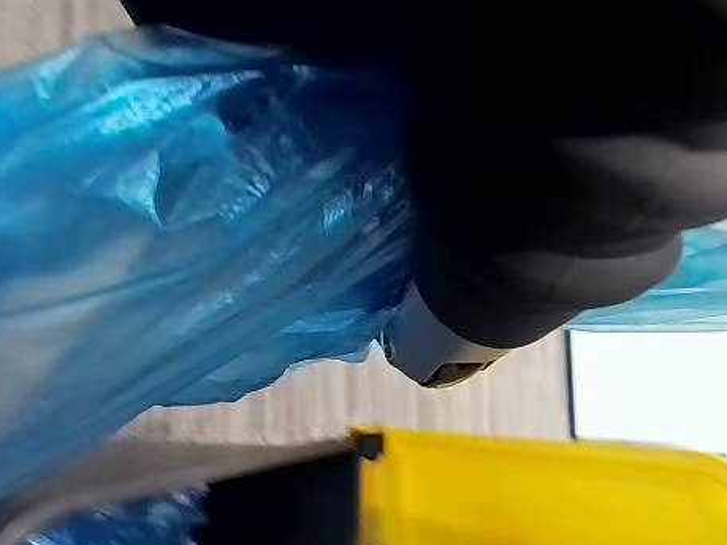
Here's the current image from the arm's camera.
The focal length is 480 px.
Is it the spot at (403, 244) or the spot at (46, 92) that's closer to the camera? The spot at (46, 92)
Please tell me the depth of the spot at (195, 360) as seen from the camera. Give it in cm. Around 10.2 cm
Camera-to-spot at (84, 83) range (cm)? Around 8.6 cm
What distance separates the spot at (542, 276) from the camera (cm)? Around 8.3 cm
